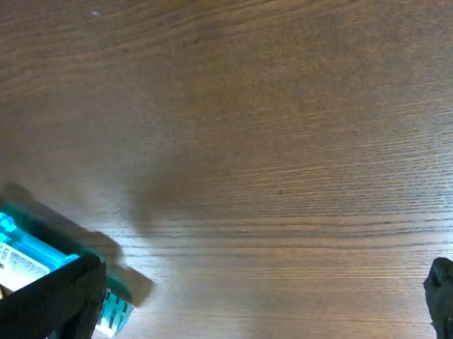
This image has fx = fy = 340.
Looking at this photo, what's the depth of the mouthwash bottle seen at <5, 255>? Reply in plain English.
It's roughly 31.0 cm from the lens.
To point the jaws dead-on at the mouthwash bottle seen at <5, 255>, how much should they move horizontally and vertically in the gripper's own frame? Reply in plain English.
You'd move 24.2 cm to the left and 14.5 cm down.
